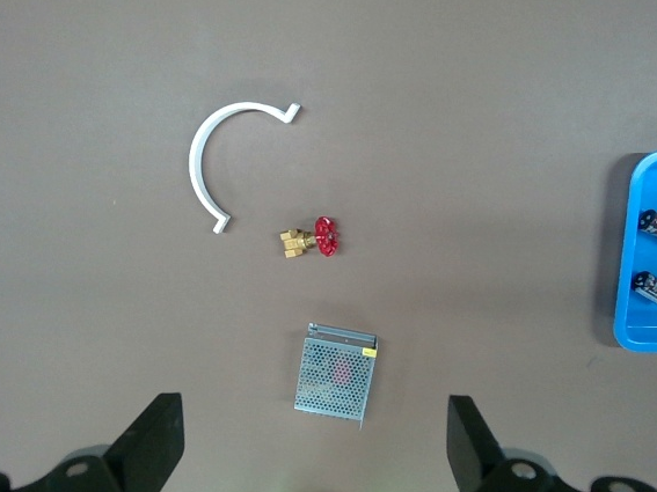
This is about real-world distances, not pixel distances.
Going straight from point (191, 100) to point (593, 448) covers 0.75 m.
The distance between the lens and point (191, 100) is 0.60 m.
Relative to the camera, point (534, 323) sits at a depth of 0.61 m.
Measured in 3D, the distance from point (534, 323) to point (63, 12) is 0.75 m.
Seen from the camera, point (63, 12) lies at a depth of 0.59 m.
From the lens, point (183, 41) is about 0.59 m away.
The image puts point (593, 448) at a depth of 0.64 m.
